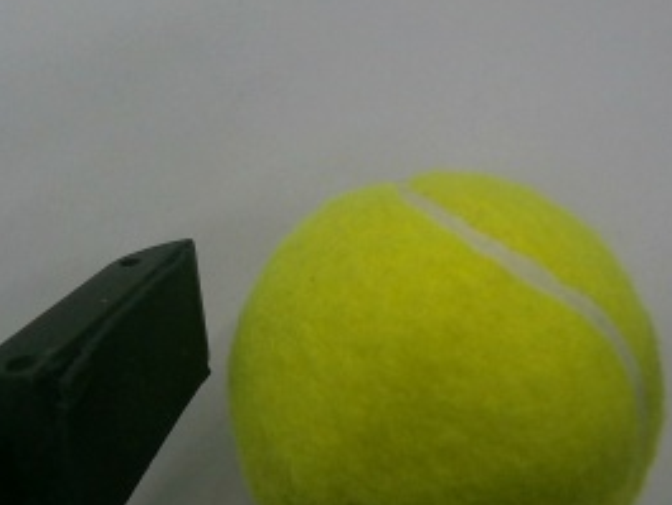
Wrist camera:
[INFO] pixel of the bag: can't see any bag
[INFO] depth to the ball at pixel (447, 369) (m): 0.06
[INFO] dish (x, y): no dish in view
